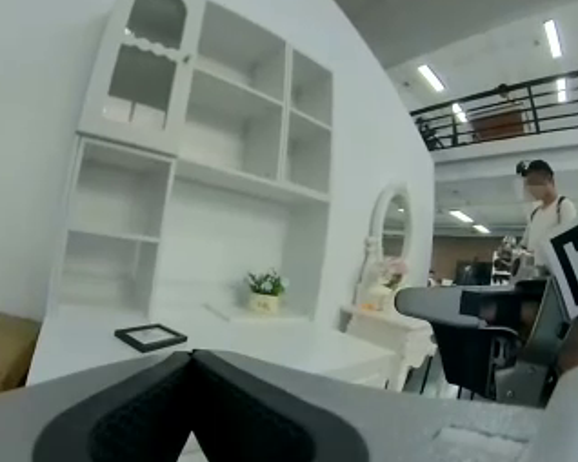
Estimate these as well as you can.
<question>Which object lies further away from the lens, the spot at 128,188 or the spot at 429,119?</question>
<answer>The spot at 429,119</answer>
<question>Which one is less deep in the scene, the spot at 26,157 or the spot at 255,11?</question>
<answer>The spot at 26,157</answer>
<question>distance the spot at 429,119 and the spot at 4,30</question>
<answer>5.798 m</answer>
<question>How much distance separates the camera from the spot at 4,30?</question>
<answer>0.468 m</answer>
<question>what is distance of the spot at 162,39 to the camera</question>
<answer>0.690 m</answer>
